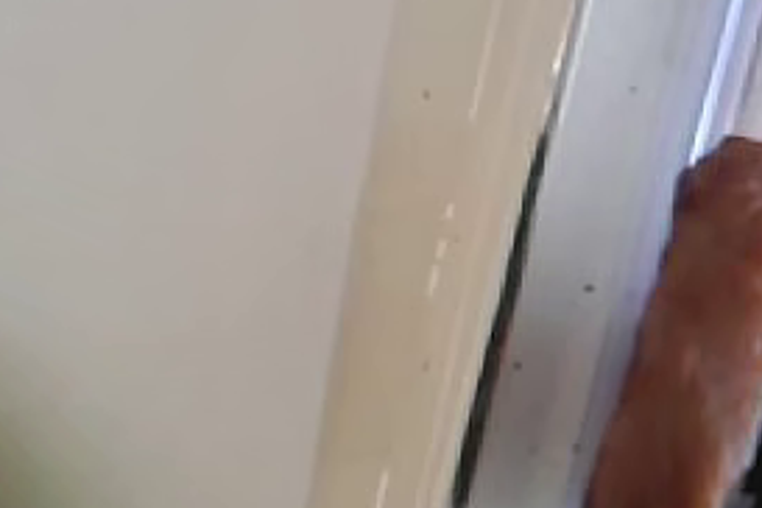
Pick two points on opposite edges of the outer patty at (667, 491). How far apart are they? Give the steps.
True size ≈ 1.3 cm
Endpoints: (594, 470), (723, 507)
Size in the image = sqrt((723 - 594)^2 + (507 - 470)^2) = 134 px
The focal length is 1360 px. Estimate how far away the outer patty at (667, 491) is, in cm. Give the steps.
Distance from the camera = focal length * true size / size in the image = 1360 * 1.3 / 134 = 13.2 cm
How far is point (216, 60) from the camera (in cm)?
21.2
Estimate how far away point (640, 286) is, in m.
0.223
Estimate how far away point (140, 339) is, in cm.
22.0
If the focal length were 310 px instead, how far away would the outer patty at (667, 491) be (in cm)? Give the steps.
Distance from the camera = focal length * true size / size in the image = 310 * 1.3 / 134 = 3.0 cm
